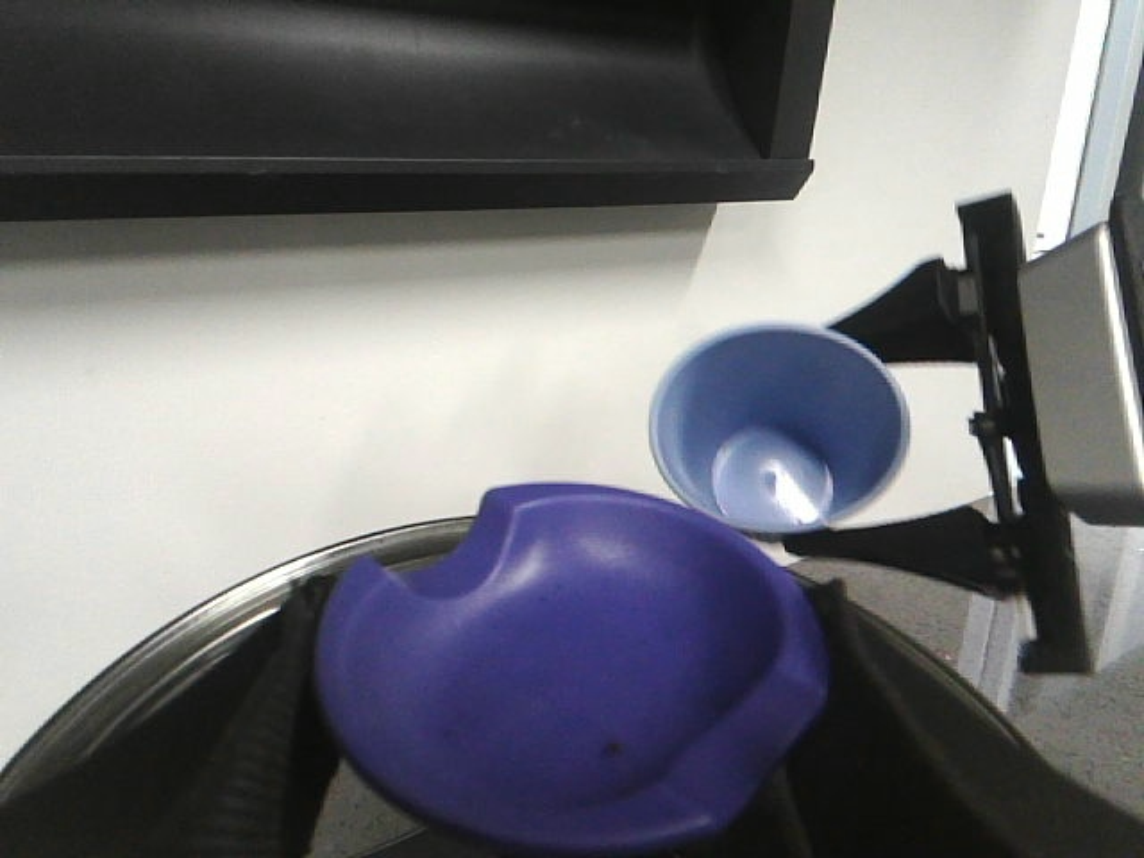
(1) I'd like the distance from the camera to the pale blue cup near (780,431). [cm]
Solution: 34.8cm.
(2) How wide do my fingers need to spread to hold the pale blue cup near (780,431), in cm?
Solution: 8.8cm.
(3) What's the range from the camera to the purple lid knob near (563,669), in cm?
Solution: 10.1cm.
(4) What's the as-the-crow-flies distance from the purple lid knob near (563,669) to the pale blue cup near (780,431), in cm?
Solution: 26.1cm.
